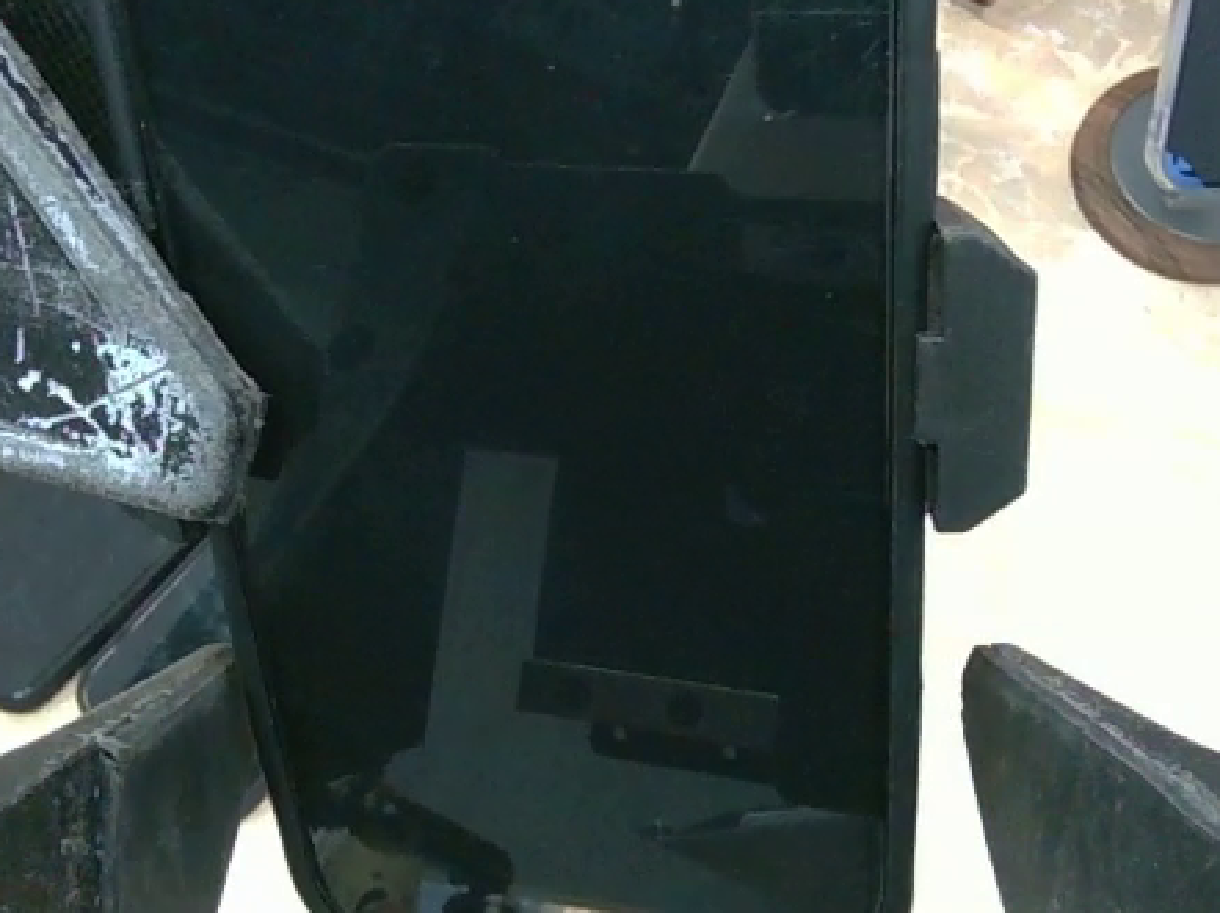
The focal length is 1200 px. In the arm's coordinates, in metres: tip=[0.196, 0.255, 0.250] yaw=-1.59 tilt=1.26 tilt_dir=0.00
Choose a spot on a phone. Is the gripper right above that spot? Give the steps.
Phone: at (42, 561)
Where the gripper would land: (608, 668)
Offset right in the picture ~ -0.215 m
Offset up in the picture ~ 0.103 m
Picture right, in the arm's axes = (cos(yaw), sin(yaw)) = (cos(-1.59), sin(-1.59)) = (-0.019, -1.000)
Picture up, in the arm's axes = (-sin(yaw), cos(yaw)) = (1.000, -0.019)
Move = offset right * picture right + offset up * picture up = -0.215 * (-0.019, -1.000) + 0.103 * (1.000, -0.019) = (0.107, 0.213) m
New position = tip + move = (0.196, 0.255) + (0.107, 0.213) = (0.303, 0.468) m
Length of the move = sqrt(0.107**2 + 0.213**2) = 0.238 m
Lined up (within 0.02 m)? 0.238 >= 0.02, so no
